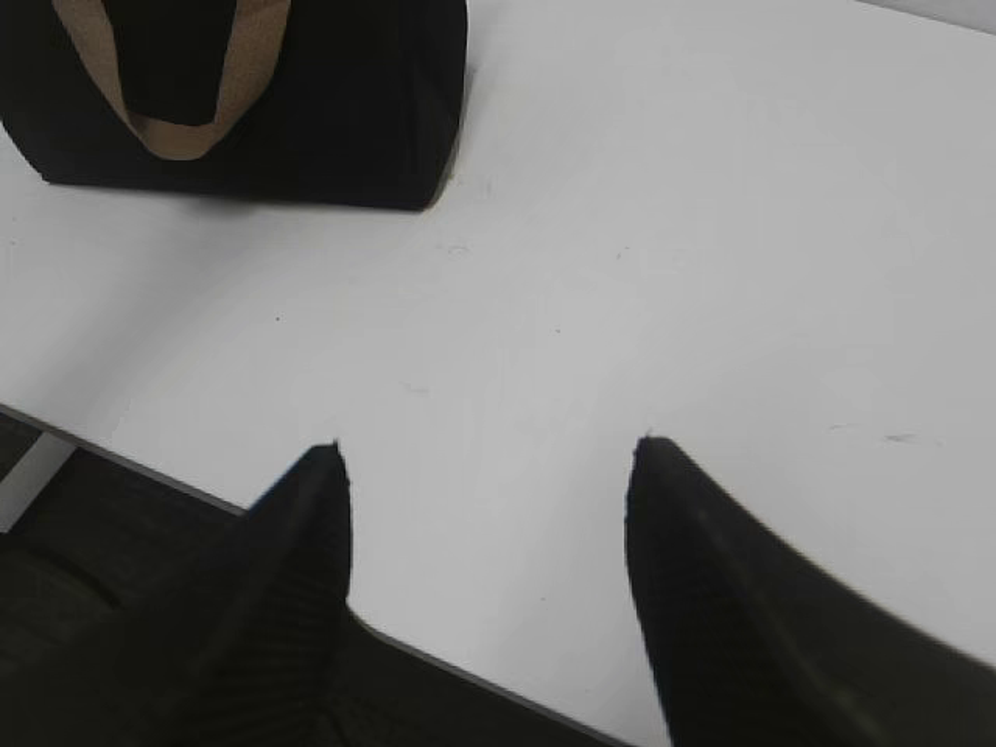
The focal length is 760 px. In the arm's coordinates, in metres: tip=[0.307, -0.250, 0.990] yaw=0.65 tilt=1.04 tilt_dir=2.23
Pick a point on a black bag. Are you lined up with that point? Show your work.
Black bag: at (285, 100)
Where the gripper would land if lowered straight down: (491, 725)
Error right in the picture ≈ -0.107 m
Error up in the picture ≈ 0.297 m
Picture right, in the arm's axes = (cos(yaw), sin(yaw)) = (cos(0.65), sin(0.65)) = (0.796, 0.605)
Picture up, in the arm's axes = (-sin(yaw), cos(yaw)) = (-0.605, 0.796)
Move = error right · picture right + error up · picture up = -0.107 · (0.796, 0.605) + 0.297 · (-0.605, 0.796) = (-0.265, 0.172) m
New position = tip + move = (0.307, -0.250) + (-0.265, 0.172) = (0.042, -0.078) m
Distance to move = √((-0.265)² + 0.172²) = 0.316 m
Lined up (within 0.02 m)? 0.316 ≥ 0.02, so no
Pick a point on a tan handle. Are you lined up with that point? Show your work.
Tan handle: at (254, 45)
Where the gripper would land if lowered straight down: (491, 725)
Error right in the picture ≈ -0.116 m
Error up in the picture ≈ 0.299 m
Picture right, in the arm's axes = (cos(yaw), sin(yaw)) = (cos(0.65), sin(0.65)) = (0.796, 0.605)
Picture up, in the arm's axes = (-sin(yaw), cos(yaw)) = (-0.605, 0.796)
Move = error right · picture right + error up · picture up = -0.116 · (0.796, 0.605) + 0.299 · (-0.605, 0.796) = (-0.273, 0.168) m
New position = tip + move = (0.307, -0.250) + (-0.273, 0.168) = (0.034, -0.082) m
Distance to move = √((-0.273)² + 0.168²) = 0.321 m
Lined up (within 0.02 m)? 0.321 ≥ 0.02, so no
